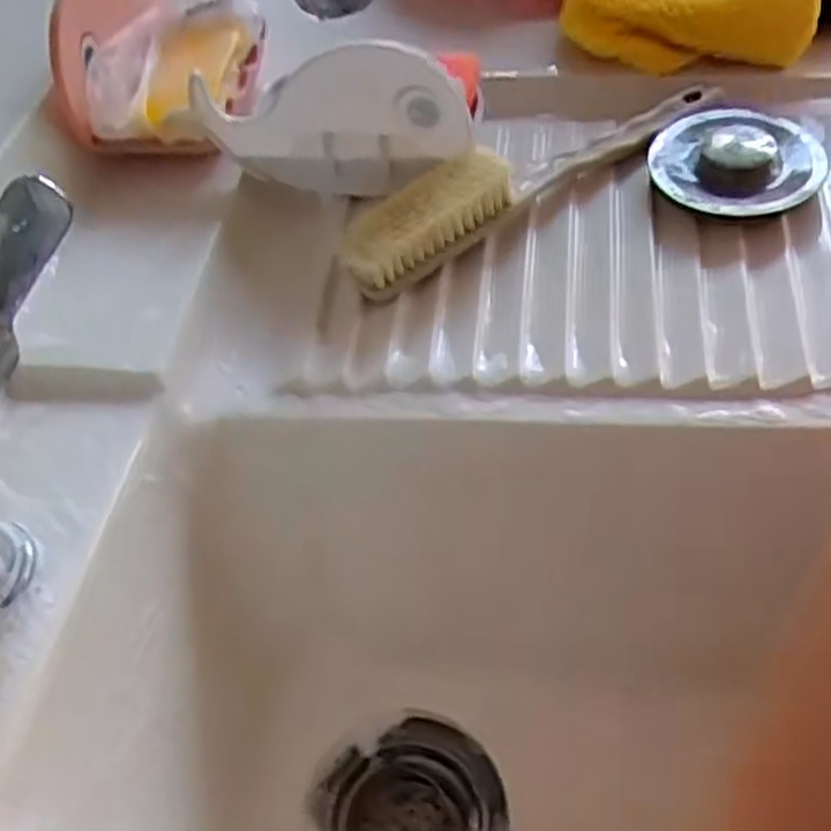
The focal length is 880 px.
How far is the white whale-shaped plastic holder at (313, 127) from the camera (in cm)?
45.0
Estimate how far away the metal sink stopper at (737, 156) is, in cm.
43.5
